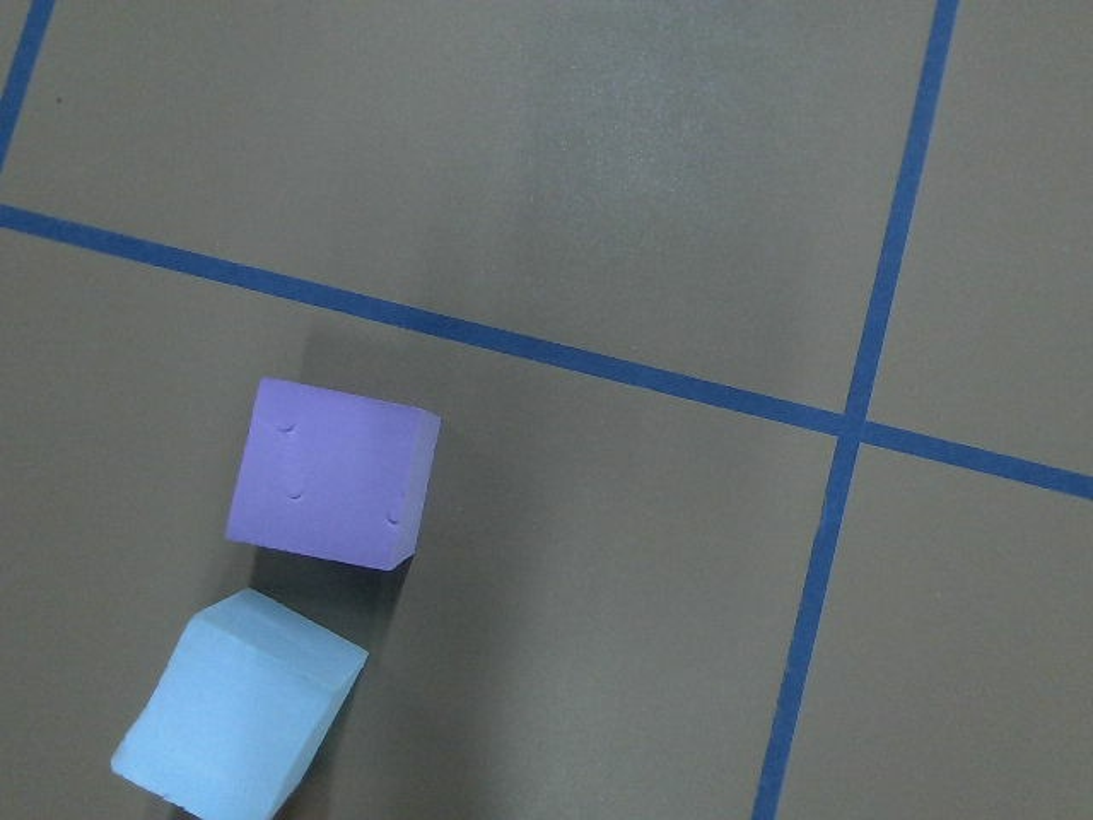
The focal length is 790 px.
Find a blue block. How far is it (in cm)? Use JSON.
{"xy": [239, 708], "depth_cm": 27.6}
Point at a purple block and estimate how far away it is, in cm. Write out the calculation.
Location: (333, 496)
Edges: (316, 557), (350, 395)
Apparent size = sqrt((350 - 316)**2 + (557 - 395)**2) = 166 px
Physical size ~ 6.0 cm
Depth = focal length * physical size / apparent size = 790 * 6.0 / 166 = 28.6 cm
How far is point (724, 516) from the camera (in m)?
0.349
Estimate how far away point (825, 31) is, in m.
0.366
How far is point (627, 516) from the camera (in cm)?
34.8
